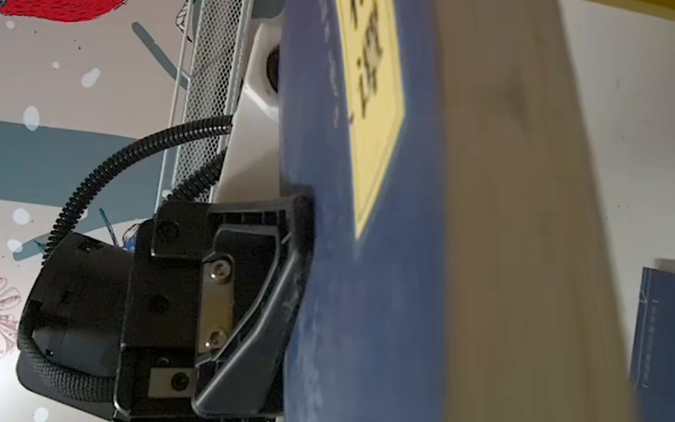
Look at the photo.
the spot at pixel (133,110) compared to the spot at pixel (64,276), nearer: The spot at pixel (64,276).
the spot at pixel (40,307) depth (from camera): 26 cm.
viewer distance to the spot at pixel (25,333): 26 cm.
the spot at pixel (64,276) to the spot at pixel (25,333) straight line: 3 cm.
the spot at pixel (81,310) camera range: 26 cm.
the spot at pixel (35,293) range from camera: 26 cm.
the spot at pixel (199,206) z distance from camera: 21 cm.
